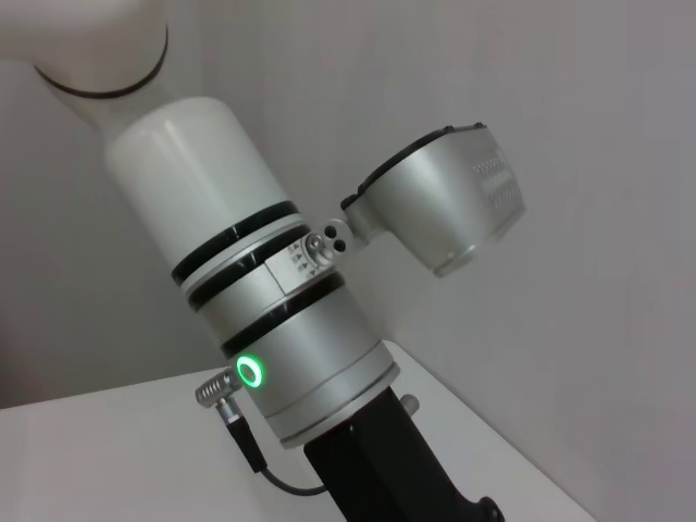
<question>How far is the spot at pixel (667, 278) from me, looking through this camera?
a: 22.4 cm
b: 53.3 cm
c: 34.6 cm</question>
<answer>b: 53.3 cm</answer>
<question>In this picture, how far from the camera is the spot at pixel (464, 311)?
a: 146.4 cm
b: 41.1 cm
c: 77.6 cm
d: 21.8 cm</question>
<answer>c: 77.6 cm</answer>
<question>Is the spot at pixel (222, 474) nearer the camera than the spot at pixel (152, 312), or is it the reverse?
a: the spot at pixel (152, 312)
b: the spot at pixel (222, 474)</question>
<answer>b: the spot at pixel (222, 474)</answer>
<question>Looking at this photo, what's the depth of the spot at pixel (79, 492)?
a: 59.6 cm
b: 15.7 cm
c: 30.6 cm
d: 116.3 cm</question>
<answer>a: 59.6 cm</answer>
